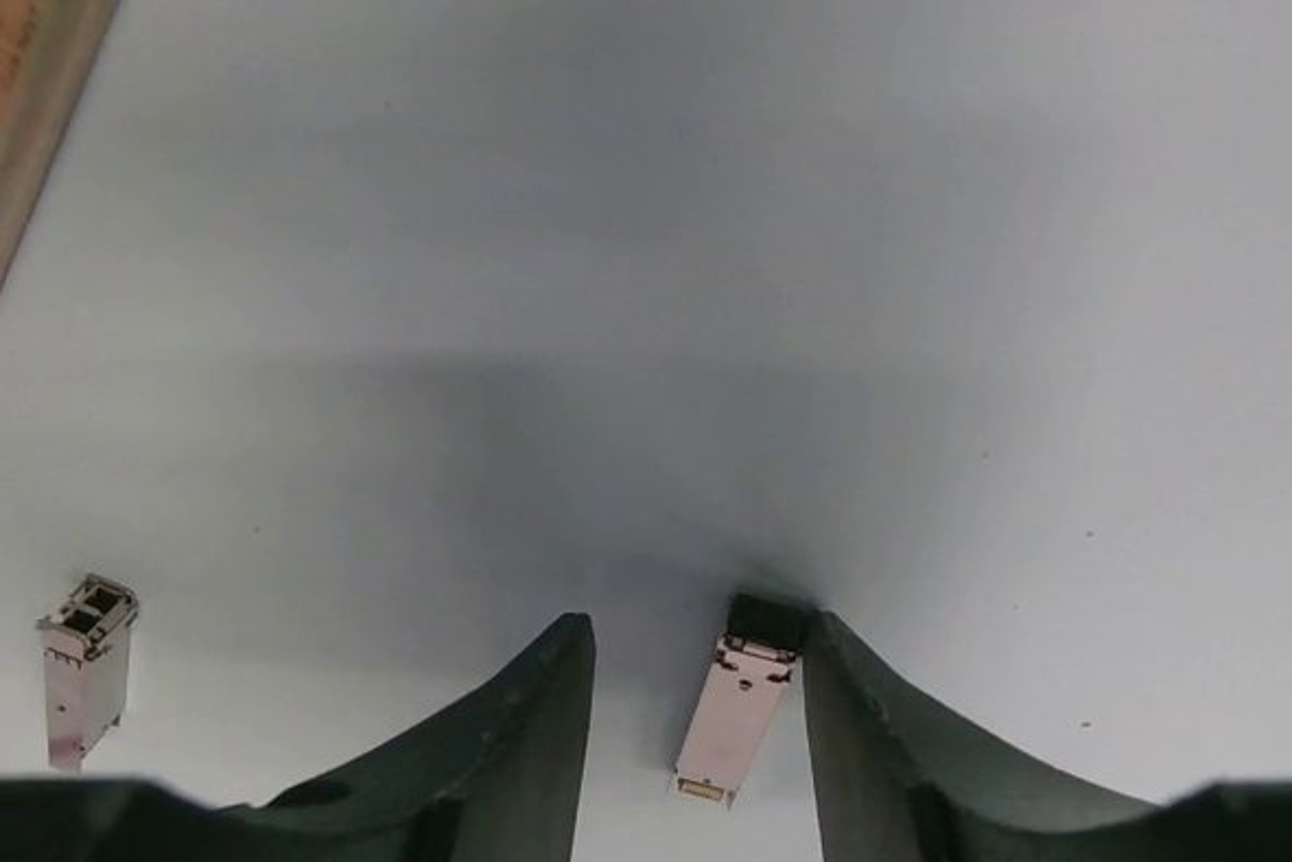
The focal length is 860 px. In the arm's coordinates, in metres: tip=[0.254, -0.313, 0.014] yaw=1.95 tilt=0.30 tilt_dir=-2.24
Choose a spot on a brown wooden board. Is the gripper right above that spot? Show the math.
Brown wooden board: at (51, 38)
Going straight down, the gripper lands at: (699, 618)
Error right in the image ~ -0.072 m
Error up in the image ~ 0.091 m
Image right, in the arm's axes = (cos(yaw), sin(yaw)) = (cos(1.95), sin(1.95)) = (-0.370, 0.929)
Image up, in the arm's axes = (-sin(yaw), cos(yaw)) = (-0.929, -0.370)
Move = error right * image right + error up * image up = -0.072 * (-0.370, 0.929) + 0.091 * (-0.929, -0.370) = (-0.058, -0.101) m
Goal = tip + move = (0.254, -0.313) + (-0.058, -0.101) = (0.196, -0.414) m
Distance to move = sqrt((-0.058)**2 + (-0.101)**2) = 0.116 m
Lined up (within 0.02 m)? 0.116 >= 0.02, so no
